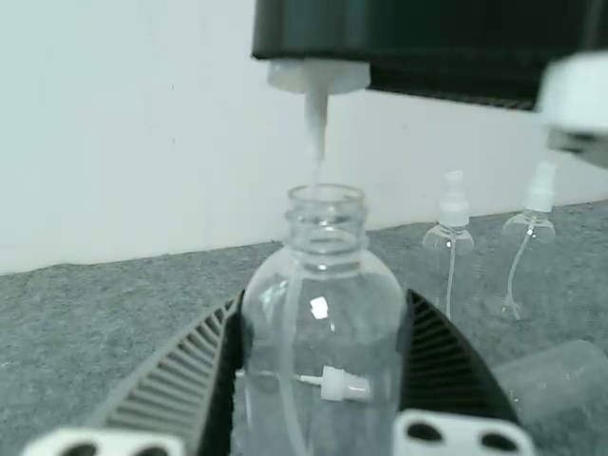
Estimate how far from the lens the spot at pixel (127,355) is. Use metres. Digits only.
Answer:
0.344
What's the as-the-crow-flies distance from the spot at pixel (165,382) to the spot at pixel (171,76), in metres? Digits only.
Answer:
0.392
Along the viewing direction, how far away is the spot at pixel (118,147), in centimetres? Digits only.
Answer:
45.0
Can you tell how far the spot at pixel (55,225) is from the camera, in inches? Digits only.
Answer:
18.7
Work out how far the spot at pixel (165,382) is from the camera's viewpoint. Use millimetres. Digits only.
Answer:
89
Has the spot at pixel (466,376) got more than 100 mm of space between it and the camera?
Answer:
Nope
